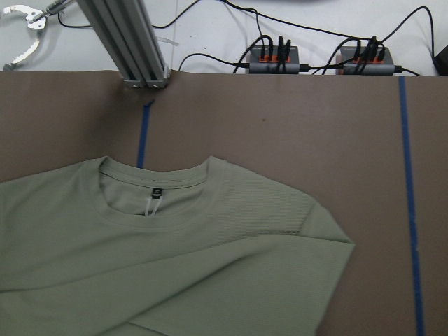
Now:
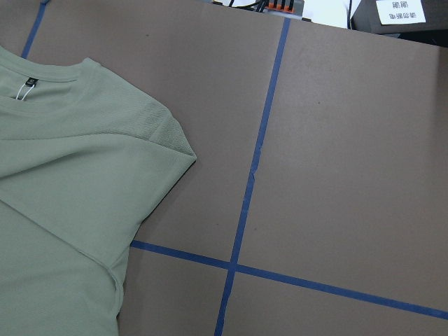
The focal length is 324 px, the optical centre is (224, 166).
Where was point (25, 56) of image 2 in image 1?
[141, 165]
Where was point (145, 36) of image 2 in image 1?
[261, 121]
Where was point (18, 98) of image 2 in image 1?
[148, 213]
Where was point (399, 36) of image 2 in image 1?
out of view
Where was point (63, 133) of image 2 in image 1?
[206, 243]
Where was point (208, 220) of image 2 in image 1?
[384, 310]
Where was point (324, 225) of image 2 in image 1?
out of view
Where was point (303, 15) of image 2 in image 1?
[394, 63]
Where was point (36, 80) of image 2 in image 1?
[162, 190]
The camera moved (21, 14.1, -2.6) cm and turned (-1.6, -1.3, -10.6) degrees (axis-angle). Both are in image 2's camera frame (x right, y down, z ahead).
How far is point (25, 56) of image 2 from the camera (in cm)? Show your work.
Same point in image 1: (141, 165)
Lens distortion: small
Without the rotation = (141, 165) rotated by (1.6, 1.3, 10.6) degrees = (151, 142)
Parallax in x = 151 - 25 = 126 px
Pixels from centre = 151 - 224 = -73 px
Depth = (focal length × move right - pixels from centre × move ahead) / parallax = (324 × 21 - (-73) × (-2.6)) / 126 = (6804 - 189.8) / 126 = 6614.2 / 126 = 52.5 cm
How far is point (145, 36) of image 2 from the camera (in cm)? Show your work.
Same point in image 1: (261, 121)
Lens distortion: small
Without the rotation = (261, 121) rotated by (1.6, 1.3, 10.6) degrees = (277, 120)
Parallax in x = 277 - 145 = 132 px
Pixels from centre = 277 - 224 = 53 px
Depth = (focal length × move right - pixels from centre × move ahead) / parallax = (324 × 21 - 53 × (-2.6)) / 132 = (6804 - (-137.8)) / 132 = 6941.8 / 132 = 52.6 cm
